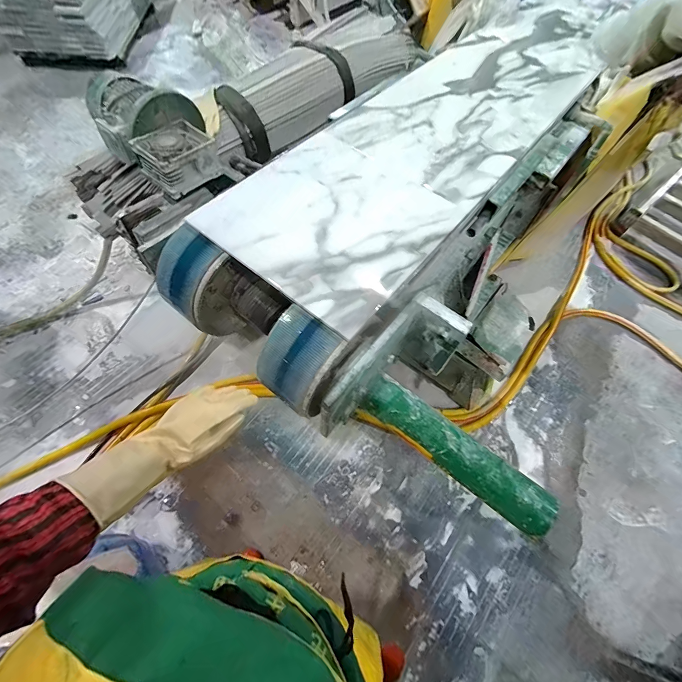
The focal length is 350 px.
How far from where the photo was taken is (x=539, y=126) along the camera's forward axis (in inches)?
39.77

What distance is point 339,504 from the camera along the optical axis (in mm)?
1202

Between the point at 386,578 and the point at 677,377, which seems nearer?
the point at 386,578

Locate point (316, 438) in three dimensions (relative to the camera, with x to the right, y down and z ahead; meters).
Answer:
(-0.090, 0.359, 1.295)

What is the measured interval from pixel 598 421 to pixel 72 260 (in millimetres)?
2298

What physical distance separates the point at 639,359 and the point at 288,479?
61.96 inches

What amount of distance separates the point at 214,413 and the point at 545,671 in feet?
4.146

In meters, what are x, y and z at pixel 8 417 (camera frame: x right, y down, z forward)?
(-1.202, 0.275, 1.267)

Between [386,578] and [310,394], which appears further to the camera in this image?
[386,578]

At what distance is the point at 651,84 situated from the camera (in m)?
1.013

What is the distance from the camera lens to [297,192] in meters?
0.814

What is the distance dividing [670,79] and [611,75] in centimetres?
22.4

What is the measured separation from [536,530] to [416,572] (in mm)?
659

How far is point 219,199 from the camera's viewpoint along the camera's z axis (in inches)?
31.14

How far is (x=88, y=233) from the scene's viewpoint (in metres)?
1.607

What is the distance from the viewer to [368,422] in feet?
4.402

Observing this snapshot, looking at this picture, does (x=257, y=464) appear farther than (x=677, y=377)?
No

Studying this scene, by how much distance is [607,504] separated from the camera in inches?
49.52

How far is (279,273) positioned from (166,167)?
348 mm

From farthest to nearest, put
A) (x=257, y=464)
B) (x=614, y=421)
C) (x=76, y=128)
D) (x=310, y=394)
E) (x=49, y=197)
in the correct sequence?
(x=76, y=128), (x=49, y=197), (x=614, y=421), (x=257, y=464), (x=310, y=394)

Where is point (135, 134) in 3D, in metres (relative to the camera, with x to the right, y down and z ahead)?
(-0.455, -0.456, 0.775)

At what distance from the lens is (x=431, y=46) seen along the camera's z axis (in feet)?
4.535

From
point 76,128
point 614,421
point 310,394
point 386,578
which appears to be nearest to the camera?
point 310,394
